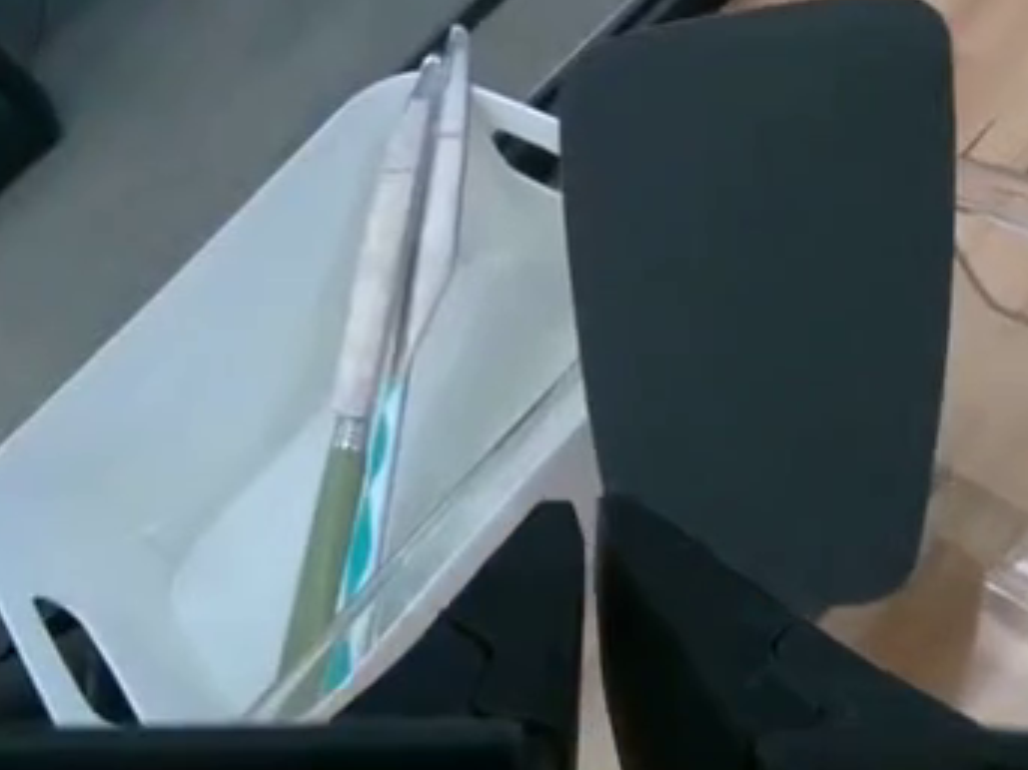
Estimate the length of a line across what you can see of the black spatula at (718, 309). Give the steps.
True size ~ 7.2 cm
Endpoints: (579, 316), (947, 300)
Size in pixels = sqrt((947 - 579)**2 + (316 - 300)**2) = 368 px
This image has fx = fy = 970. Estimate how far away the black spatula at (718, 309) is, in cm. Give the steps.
Distance = focal length * true size / size in pixels = 970 * 7.2 / 368 = 19.0 cm
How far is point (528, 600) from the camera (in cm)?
7.8
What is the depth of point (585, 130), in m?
0.204
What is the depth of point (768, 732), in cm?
5.9
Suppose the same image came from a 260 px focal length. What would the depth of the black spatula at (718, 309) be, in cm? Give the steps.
Distance = focal length * true size / size in pixels = 260 * 7.2 / 368 = 5.1 cm
